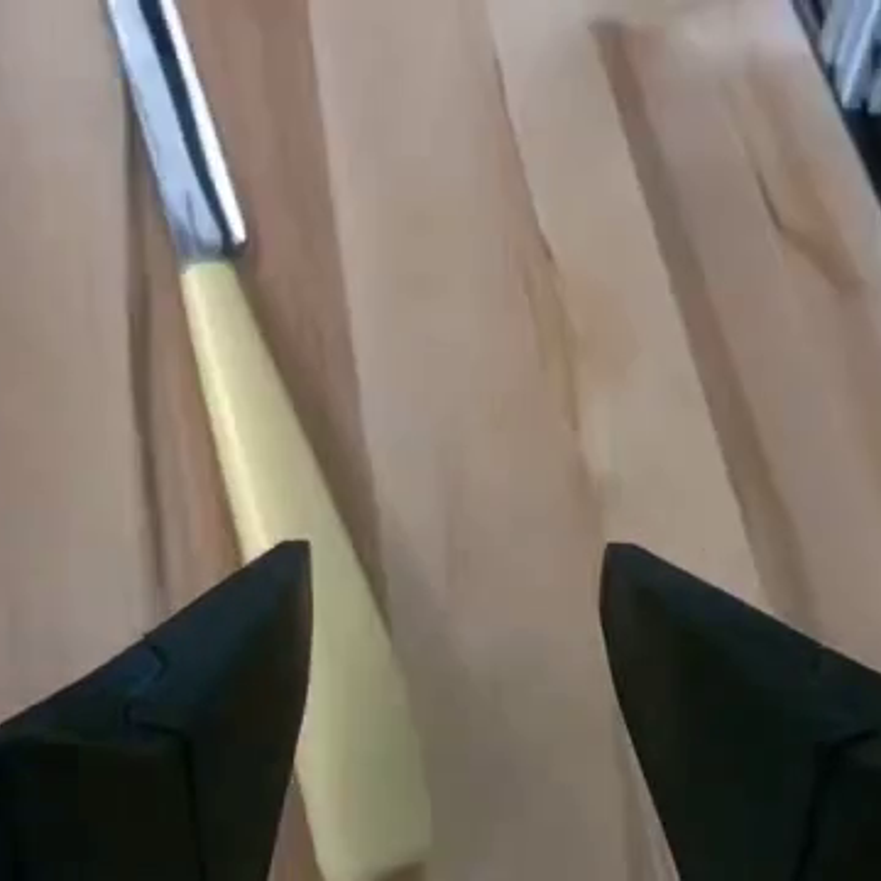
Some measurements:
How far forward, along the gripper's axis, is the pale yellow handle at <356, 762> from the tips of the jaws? 0.8 cm.
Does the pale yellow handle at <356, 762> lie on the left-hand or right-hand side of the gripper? Left.
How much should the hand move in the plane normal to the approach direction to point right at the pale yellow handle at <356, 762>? Left 1.7 cm, then down 3.8 cm.
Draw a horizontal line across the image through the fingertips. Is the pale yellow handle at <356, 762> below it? Yes.
